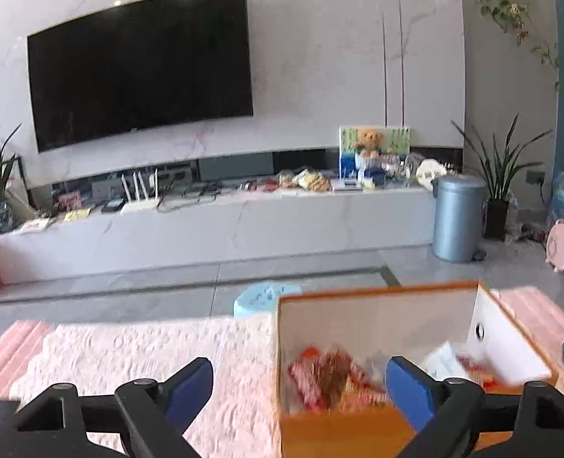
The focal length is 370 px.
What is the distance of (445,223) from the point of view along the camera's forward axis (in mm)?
1661

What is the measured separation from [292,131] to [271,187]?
1.024ft

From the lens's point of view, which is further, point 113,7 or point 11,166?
point 11,166

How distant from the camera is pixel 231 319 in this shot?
0.637m

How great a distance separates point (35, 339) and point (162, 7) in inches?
62.36

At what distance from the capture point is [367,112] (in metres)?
1.873

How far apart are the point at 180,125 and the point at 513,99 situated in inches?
75.51

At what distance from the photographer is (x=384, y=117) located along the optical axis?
6.186 ft

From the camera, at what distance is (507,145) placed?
1.755m

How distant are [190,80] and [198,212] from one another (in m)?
0.647

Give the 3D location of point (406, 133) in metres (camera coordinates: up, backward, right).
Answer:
(0.530, -1.903, 0.662)

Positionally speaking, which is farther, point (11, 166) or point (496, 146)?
point (496, 146)

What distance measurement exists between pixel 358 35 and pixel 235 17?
0.621 metres

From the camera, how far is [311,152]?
1.984m

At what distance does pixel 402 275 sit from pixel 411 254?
0.239 meters

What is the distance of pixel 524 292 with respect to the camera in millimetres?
643

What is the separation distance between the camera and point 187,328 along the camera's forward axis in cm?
62.0

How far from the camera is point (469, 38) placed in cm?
175.1

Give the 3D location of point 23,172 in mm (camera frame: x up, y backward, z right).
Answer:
(385, -1827, -1536)

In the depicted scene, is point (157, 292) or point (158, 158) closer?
point (157, 292)

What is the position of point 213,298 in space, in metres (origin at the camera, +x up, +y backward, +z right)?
(-0.285, -1.519, -0.288)
